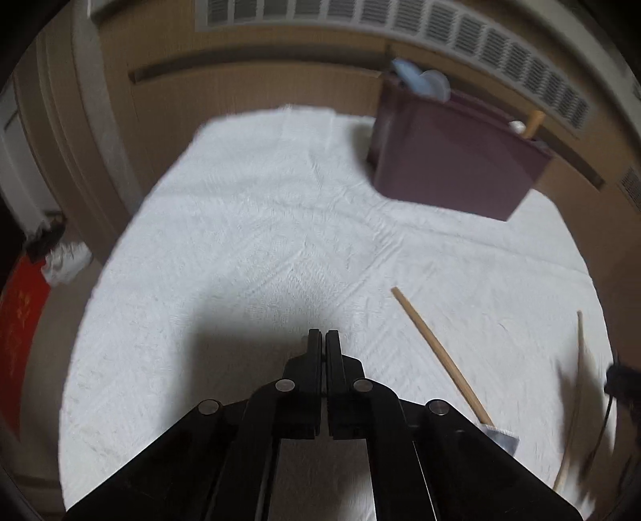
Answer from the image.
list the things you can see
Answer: A black gripper, a white cloth-like cover, a dark purple bin with some items in it, a wooden-handled tool, another thin stick-like item, a red item with gold markings on the floor and a vent grille.
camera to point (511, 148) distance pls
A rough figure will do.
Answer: 5in
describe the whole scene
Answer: A wide-angle view looks past a black two-jaw gripper at a surface covered in wrinkled white material. A dark purple bin holding a few items sits at the far edge, and a tool with a wooden handle and a flat end lies to the right near another thin stick-like item. Behind are wood-toned panels with a long vent grille, and a red item is on the floor at the left.
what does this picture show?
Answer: A black gripper over a white-covered surface with a purple bin at the back and a wooden-handled tool lying on the right.
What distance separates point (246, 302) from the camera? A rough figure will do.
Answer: 5in
